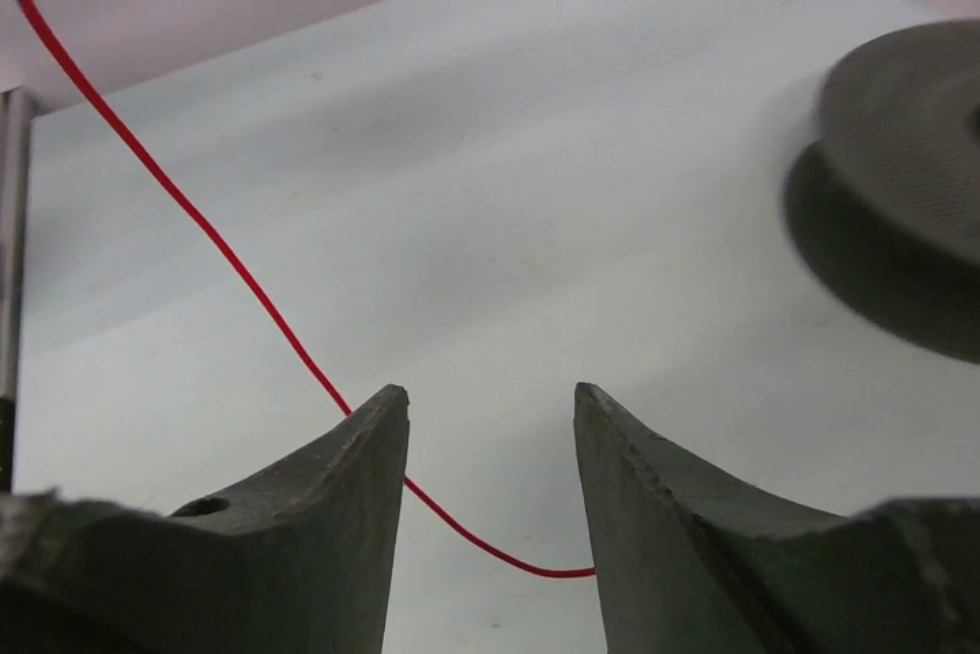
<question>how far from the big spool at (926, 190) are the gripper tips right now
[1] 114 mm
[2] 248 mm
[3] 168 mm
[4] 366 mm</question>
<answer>[2]</answer>
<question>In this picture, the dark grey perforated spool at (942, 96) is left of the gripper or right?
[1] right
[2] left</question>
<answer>[1]</answer>
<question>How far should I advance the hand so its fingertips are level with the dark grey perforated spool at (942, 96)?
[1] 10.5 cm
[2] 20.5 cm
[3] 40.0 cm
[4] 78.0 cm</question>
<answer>[2]</answer>
